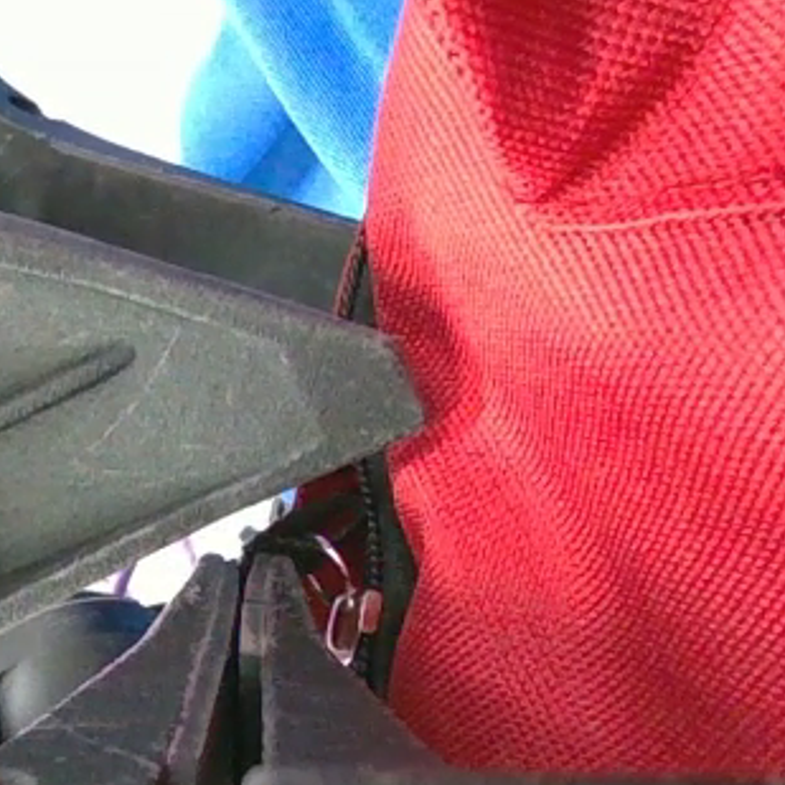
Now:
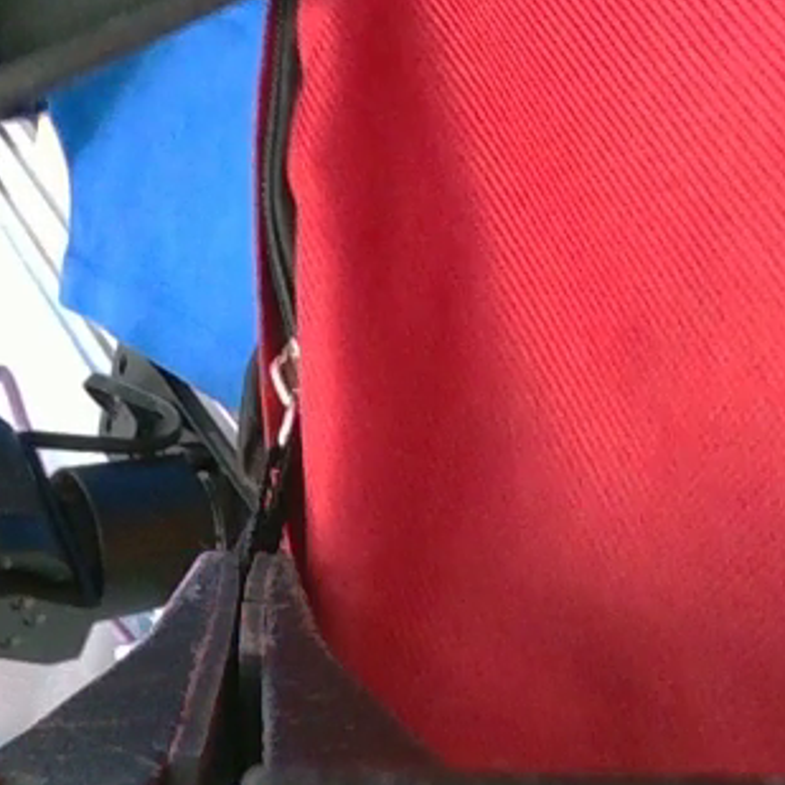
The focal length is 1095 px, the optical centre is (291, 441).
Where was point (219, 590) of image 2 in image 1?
on the gripper
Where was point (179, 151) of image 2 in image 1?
hidden
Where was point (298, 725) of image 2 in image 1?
on the gripper
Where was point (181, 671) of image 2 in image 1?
on the gripper
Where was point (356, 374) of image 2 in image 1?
out of view
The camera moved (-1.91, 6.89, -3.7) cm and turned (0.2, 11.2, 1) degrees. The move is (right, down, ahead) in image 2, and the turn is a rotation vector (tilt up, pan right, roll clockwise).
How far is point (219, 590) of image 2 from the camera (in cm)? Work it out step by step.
In image 1: it moves with the camera, so can't triangulate
Estimated depth ≈ 12.6 cm
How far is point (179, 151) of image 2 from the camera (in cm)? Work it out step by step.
In image 1: hidden, so can't triangulate
Estimated depth ≈ 44.9 cm
